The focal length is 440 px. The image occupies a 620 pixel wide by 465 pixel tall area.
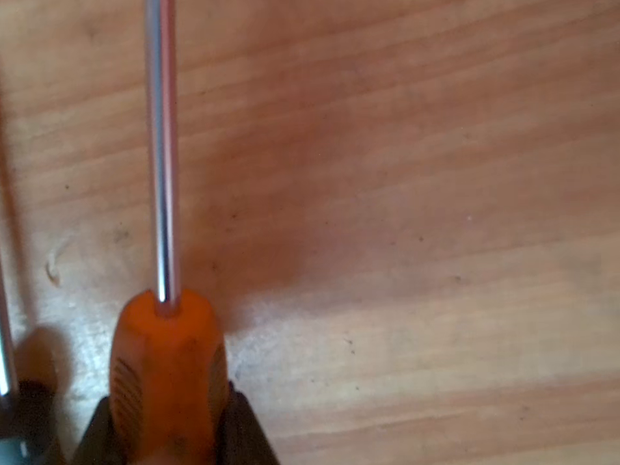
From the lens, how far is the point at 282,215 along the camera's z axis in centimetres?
10.8

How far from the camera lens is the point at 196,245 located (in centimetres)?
10.5

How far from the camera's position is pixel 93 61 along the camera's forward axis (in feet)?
0.278

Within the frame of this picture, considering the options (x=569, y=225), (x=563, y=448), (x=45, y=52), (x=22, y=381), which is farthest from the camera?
(x=563, y=448)

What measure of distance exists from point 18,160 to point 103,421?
2.21 inches

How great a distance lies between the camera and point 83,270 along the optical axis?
99 millimetres

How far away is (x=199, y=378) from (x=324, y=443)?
0.064m

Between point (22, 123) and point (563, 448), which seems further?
point (563, 448)

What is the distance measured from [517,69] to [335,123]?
4.1 cm

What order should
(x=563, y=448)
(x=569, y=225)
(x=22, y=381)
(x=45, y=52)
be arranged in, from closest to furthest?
(x=45, y=52), (x=22, y=381), (x=569, y=225), (x=563, y=448)

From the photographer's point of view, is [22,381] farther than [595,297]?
No

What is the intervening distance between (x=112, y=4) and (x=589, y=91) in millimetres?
107

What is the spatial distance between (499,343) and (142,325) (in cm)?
9.5

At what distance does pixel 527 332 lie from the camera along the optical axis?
136 mm

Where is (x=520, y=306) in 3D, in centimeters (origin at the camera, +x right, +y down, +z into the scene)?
(4.8, 1.6, 13.3)

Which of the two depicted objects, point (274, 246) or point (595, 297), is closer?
point (274, 246)

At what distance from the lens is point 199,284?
0.356 feet

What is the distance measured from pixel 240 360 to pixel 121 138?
6.1cm

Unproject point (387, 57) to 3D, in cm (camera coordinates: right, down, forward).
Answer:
(1.6, -3.6, 10.3)

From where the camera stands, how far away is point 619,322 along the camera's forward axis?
14.1 cm

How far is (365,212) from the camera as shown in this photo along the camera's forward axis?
114 millimetres

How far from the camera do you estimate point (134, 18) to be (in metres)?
0.084

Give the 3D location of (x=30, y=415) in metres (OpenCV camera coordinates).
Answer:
(-0.065, 0.041, 0.094)
